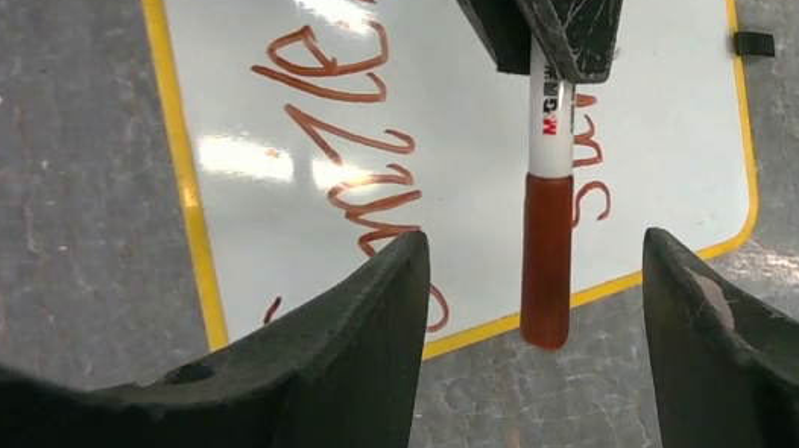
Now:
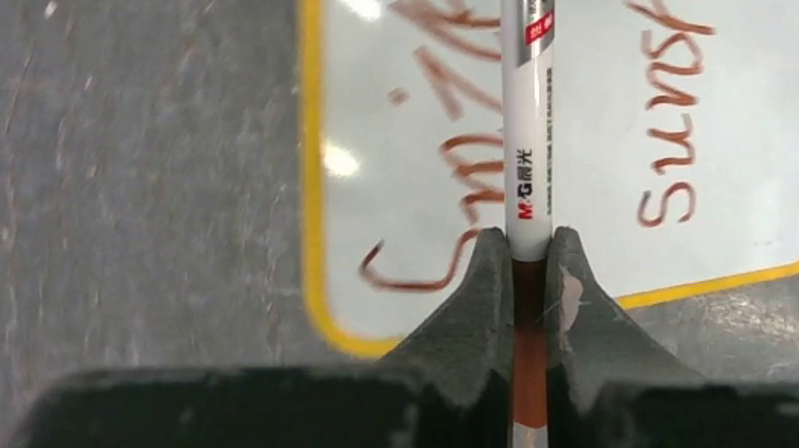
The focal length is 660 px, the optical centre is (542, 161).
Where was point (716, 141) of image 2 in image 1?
[624, 135]
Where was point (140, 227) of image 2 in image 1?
[117, 293]
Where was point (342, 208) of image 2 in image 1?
[235, 271]
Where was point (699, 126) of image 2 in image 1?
[602, 124]
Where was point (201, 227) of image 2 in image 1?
[173, 284]
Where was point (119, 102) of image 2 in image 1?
[76, 178]
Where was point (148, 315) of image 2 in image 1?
[139, 375]
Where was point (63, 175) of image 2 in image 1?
[37, 255]
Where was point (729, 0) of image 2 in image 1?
out of view
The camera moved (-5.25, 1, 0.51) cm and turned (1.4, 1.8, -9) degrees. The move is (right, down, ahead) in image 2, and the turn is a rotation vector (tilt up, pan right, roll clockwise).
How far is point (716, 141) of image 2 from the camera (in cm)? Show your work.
Same point in image 1: (624, 135)
Lens distortion: small
With the camera's turn undone = (624, 135) rotated by (-1.4, -1.8, 9) degrees = (605, 163)
Parallax in x = 605 − 716 = -111 px
Pixels from centre = 605 − 542 = 63 px
Depth = (focal length × move right − pixels from centre × move ahead) ÷ parallax = (660 × (-5.25) − 63 × 0.51) ÷ (-111) = (-3465 − 32.13) ÷ (-111) = -3497.13 ÷ (-111) = 31.5 cm
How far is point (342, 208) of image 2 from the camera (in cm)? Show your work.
Same point in image 1: (235, 271)
Lens distortion: small
With the camera's turn undone = (235, 271) rotated by (-1.4, -1.8, 9) degrees = (193, 237)
Parallax in x = 193 − 342 = -149 px
Pixels from centre = 193 − 542 = -349 px
Depth = (focal length × move right − pixels from centre × move ahead) ÷ parallax = (660 × (-5.25) − (-349) × 0.51) ÷ (-149) = (-3465 − (-177.99)) ÷ (-149) = -3287.01 ÷ (-149) = 22.1 cm
